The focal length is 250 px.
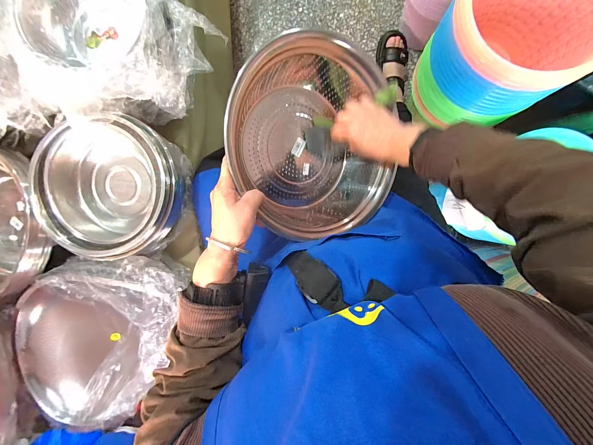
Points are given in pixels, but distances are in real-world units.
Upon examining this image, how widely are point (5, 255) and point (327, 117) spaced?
857 millimetres

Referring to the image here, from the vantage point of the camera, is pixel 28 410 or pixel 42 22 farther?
pixel 28 410

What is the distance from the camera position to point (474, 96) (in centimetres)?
61.2

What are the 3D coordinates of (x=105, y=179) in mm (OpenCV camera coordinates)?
(-401, -91, 527)

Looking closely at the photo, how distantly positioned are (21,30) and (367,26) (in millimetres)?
1048

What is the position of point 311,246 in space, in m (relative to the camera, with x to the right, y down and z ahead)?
(0.020, 0.034, 0.345)

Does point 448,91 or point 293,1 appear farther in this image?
point 293,1

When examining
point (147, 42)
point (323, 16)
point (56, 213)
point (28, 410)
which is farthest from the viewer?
point (323, 16)

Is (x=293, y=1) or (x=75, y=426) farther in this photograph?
(x=293, y=1)

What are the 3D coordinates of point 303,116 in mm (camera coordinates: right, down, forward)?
(14, -195, 464)

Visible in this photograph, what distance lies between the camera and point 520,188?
22.9 cm

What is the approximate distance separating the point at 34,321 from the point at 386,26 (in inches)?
55.63

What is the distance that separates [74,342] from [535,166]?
0.798 meters

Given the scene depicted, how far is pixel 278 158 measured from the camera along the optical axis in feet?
1.492

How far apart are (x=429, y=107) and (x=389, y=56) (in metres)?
0.288

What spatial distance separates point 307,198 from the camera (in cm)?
48.9

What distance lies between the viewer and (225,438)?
170 mm

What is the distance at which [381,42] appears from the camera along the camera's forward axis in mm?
879

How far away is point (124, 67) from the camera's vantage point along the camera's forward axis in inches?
16.98

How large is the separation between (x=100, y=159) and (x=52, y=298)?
290 millimetres

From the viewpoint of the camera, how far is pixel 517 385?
4.87 inches

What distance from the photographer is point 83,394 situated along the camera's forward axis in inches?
20.56

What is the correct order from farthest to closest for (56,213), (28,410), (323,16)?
(323,16) > (28,410) > (56,213)
